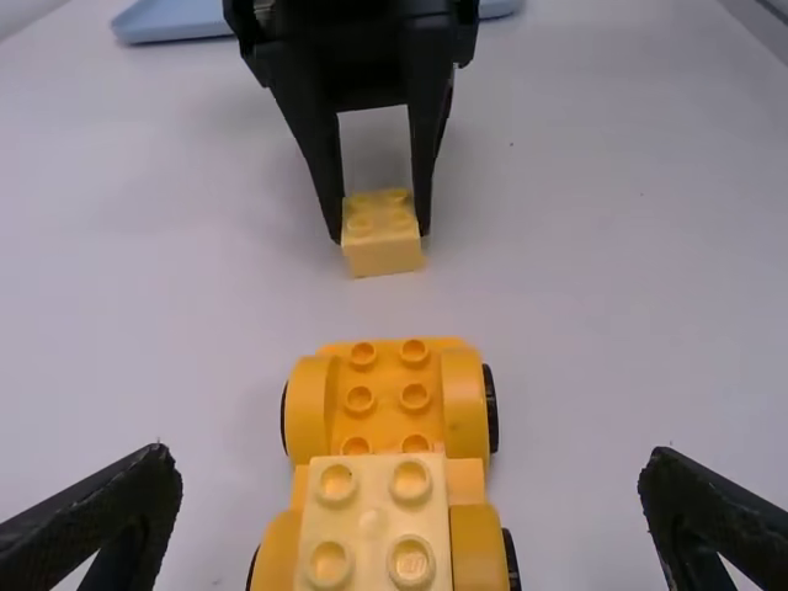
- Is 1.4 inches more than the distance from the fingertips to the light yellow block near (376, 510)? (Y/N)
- Y.
